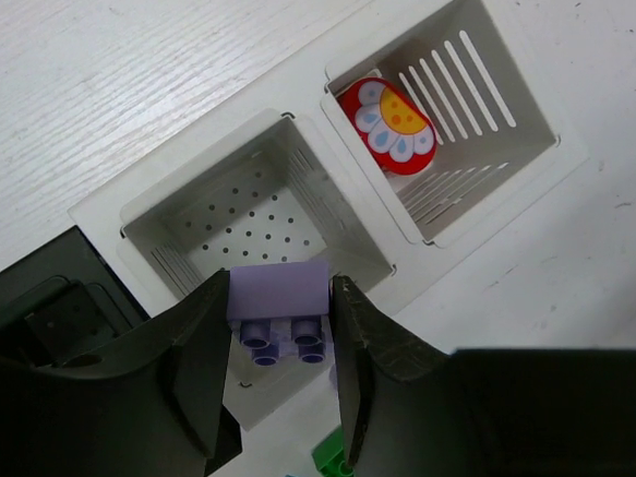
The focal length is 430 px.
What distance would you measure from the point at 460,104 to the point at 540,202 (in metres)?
0.159

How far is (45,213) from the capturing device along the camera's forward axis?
25.6 cm

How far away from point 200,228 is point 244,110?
0.118 meters

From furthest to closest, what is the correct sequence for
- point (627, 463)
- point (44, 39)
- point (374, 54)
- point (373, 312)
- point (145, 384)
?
point (44, 39)
point (374, 54)
point (373, 312)
point (145, 384)
point (627, 463)

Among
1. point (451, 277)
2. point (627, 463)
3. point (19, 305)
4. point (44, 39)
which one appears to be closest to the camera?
point (627, 463)

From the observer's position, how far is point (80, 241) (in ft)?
0.479

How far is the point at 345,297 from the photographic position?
118mm

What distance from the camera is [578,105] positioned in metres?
0.341

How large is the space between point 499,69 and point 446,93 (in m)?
0.043

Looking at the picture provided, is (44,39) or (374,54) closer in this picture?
(374,54)

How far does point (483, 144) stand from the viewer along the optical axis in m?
0.230

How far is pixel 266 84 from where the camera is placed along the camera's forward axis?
15.6 cm

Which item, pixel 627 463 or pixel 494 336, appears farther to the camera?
pixel 494 336

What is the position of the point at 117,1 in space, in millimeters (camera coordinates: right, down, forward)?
(-124, -147, 256)

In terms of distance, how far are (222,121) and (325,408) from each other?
0.767 ft

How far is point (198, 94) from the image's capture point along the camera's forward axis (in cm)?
27.2

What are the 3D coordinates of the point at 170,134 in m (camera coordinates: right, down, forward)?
(-0.095, -0.066, 0.270)

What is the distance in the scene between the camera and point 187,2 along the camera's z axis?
0.871 feet

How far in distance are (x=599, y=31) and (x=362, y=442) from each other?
393mm

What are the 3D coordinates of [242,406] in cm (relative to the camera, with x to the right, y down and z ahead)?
(-2.9, 6.5, 16.3)

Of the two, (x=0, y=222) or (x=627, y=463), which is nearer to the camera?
(x=627, y=463)

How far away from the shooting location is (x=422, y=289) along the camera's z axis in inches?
7.00

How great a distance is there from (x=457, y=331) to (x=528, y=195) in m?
0.173
